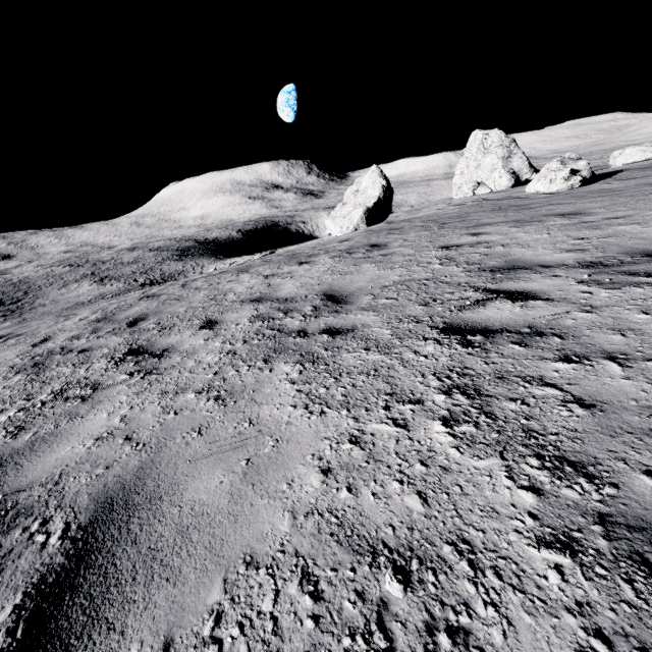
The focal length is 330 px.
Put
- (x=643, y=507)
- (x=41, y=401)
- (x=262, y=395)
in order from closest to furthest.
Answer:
(x=643, y=507), (x=262, y=395), (x=41, y=401)

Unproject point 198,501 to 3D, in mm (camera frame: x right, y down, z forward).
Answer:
(-675, 928, 1722)

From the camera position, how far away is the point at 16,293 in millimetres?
69188

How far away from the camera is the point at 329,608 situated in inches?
45.2

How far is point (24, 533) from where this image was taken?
1.75 m

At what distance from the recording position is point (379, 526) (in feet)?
4.59

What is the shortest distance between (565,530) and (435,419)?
2.62 ft

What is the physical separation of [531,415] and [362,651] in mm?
1416

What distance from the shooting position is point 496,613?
3.43ft

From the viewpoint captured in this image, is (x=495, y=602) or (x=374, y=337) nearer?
(x=495, y=602)

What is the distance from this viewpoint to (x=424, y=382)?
2348 millimetres

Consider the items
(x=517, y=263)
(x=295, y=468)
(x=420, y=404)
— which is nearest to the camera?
(x=295, y=468)

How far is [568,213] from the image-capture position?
7.08m

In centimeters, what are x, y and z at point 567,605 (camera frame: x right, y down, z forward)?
(76, 88, 103)

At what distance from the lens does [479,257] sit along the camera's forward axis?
537 cm

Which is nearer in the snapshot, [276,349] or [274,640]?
[274,640]

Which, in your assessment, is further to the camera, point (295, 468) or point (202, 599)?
point (295, 468)

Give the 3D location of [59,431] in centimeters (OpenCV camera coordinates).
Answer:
(-224, 89, 274)

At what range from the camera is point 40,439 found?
267 cm

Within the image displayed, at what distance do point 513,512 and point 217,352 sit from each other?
3.17 metres

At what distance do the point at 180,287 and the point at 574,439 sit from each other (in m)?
10.0

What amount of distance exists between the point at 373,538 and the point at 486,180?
111 feet

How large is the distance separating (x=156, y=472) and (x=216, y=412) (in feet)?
1.99
